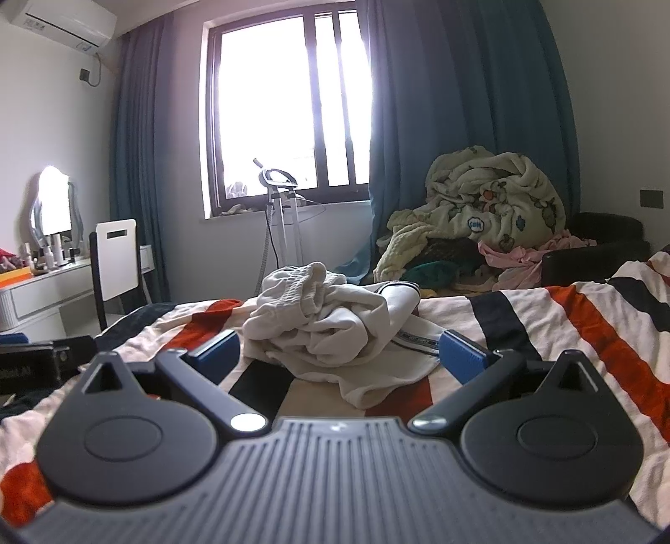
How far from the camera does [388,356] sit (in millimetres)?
500

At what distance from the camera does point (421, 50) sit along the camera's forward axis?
151.5 cm

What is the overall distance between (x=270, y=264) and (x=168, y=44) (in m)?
1.81

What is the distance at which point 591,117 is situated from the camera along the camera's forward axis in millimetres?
1274

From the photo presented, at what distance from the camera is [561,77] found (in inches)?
55.14

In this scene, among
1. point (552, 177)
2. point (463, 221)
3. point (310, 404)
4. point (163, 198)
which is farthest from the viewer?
point (163, 198)

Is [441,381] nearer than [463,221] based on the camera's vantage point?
Yes

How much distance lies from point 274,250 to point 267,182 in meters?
0.43

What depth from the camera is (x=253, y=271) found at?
1884 mm

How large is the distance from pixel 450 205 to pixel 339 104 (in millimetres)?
965

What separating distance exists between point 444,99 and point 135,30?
91.52 inches

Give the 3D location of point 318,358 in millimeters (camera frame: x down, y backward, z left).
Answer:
(153, -474, 35)

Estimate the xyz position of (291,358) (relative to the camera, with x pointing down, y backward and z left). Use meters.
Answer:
(0.163, -0.502, 0.083)

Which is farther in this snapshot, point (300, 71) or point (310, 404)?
point (300, 71)

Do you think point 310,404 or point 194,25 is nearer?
point 310,404

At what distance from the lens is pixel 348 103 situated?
5.873 feet

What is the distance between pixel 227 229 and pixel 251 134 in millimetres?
653

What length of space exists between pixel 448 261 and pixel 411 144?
2.394ft

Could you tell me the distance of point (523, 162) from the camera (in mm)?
1161

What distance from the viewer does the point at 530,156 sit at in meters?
1.58

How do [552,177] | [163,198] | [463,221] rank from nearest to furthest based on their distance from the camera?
[463,221] < [552,177] < [163,198]

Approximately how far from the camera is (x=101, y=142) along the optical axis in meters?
1.59

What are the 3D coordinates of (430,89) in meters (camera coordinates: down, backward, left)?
(-0.990, -1.563, -0.515)
